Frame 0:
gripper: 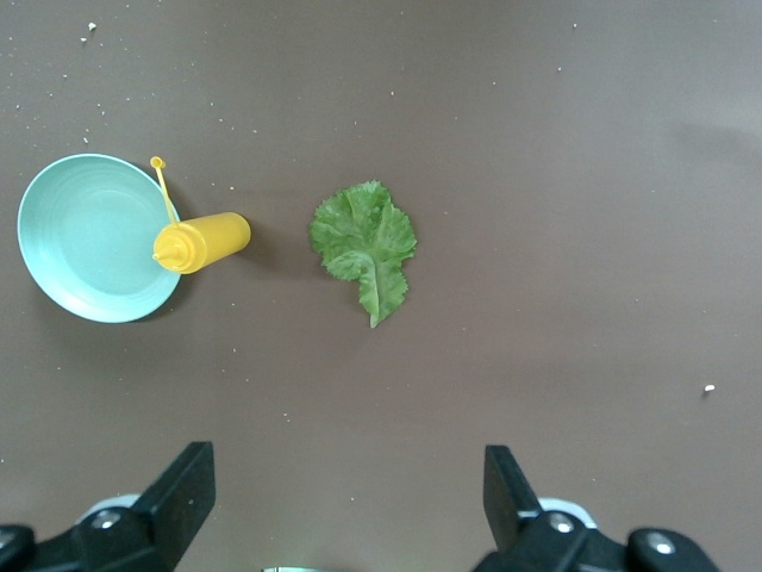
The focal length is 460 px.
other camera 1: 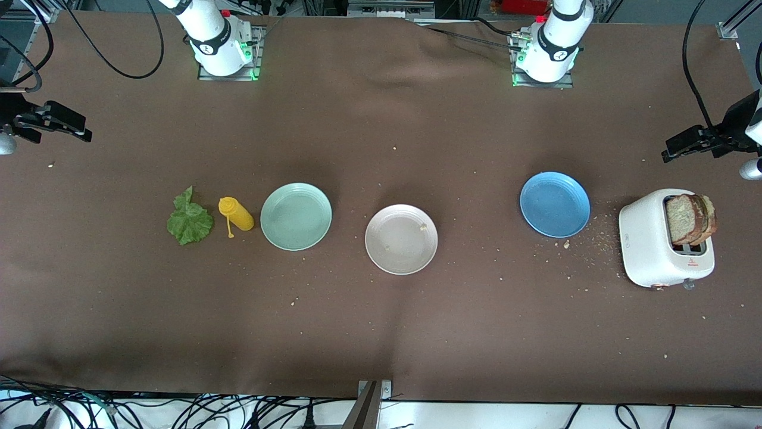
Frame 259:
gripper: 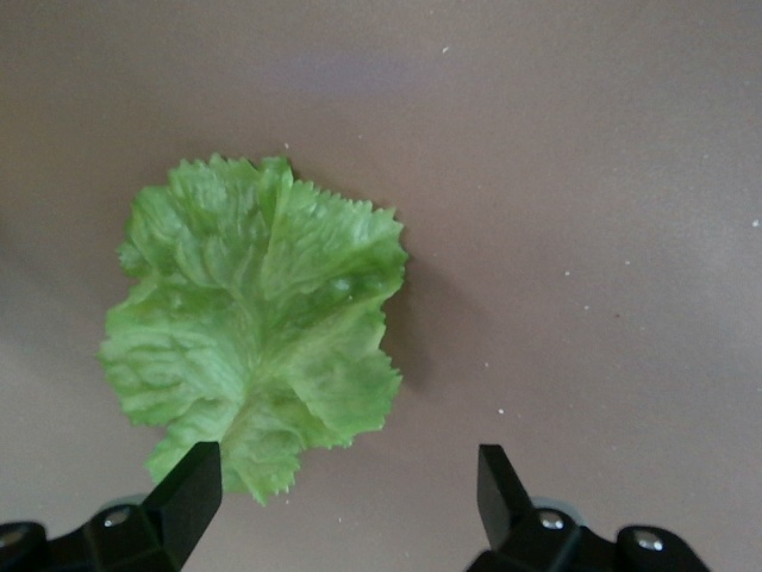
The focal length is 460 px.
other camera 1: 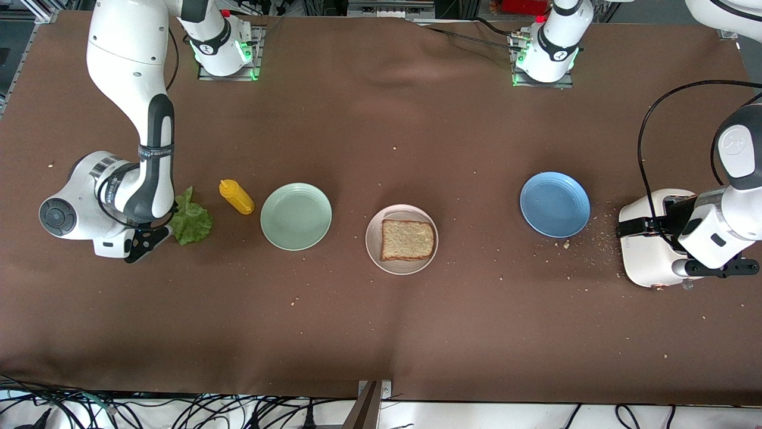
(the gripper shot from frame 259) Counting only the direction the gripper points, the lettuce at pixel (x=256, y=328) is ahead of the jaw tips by 0.020 m.
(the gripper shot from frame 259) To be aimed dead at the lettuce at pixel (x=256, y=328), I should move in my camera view up.
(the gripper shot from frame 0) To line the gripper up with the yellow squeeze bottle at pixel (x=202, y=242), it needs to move 0.152 m left.
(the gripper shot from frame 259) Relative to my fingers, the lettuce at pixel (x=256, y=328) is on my left.
